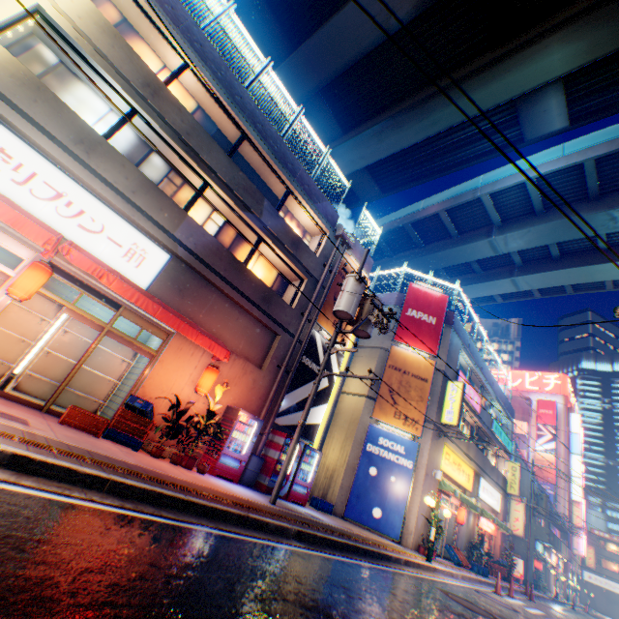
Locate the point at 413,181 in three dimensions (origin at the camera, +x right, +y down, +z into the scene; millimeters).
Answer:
(9307, -11471, 27703)

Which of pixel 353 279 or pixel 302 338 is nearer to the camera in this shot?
pixel 353 279

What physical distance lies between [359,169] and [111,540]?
2828 centimetres

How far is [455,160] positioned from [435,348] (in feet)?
53.8

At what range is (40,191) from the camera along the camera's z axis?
7781 millimetres

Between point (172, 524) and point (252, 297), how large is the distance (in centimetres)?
833

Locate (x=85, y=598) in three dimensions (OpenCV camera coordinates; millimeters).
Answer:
(-1547, 1995, 2139)

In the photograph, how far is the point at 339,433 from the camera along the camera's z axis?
16.4 meters

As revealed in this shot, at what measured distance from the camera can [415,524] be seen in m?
14.3

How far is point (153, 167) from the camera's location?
10578 millimetres

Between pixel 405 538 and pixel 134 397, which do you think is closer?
pixel 134 397

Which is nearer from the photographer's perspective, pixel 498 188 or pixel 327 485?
pixel 327 485

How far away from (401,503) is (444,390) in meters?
6.46

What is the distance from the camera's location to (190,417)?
8516 mm

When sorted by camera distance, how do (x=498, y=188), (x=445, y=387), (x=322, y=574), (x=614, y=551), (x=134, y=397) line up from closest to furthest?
1. (x=322, y=574)
2. (x=134, y=397)
3. (x=445, y=387)
4. (x=498, y=188)
5. (x=614, y=551)

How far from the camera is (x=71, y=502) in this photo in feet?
11.8

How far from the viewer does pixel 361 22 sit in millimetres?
18359

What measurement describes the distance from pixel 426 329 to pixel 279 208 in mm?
11279

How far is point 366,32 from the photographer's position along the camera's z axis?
18.7m

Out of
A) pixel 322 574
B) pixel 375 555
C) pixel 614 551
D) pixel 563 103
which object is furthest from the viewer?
pixel 614 551

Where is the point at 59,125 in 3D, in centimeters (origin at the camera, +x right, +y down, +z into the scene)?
(-643, -474, 796)

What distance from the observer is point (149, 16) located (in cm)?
996

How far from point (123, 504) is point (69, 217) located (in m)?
7.48
